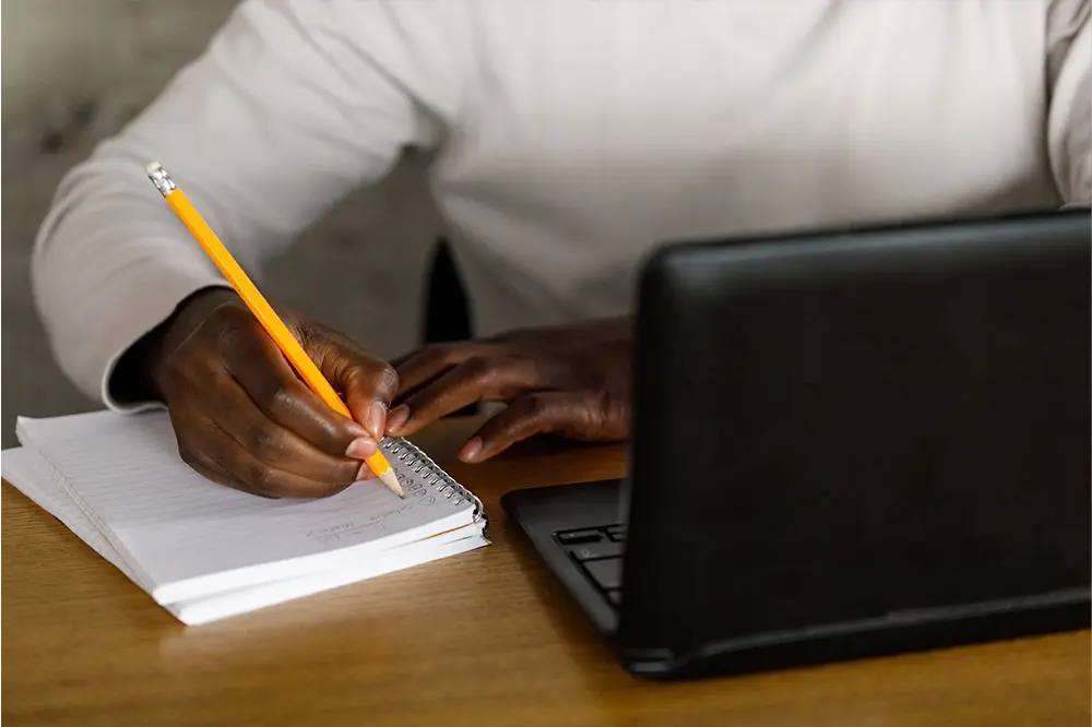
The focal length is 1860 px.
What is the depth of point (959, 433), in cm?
63.1
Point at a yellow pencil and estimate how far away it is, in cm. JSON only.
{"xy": [263, 309], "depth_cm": 78.7}
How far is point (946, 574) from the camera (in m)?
0.652
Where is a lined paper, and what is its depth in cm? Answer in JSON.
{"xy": [220, 516], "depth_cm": 77.8}
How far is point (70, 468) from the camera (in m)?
0.840
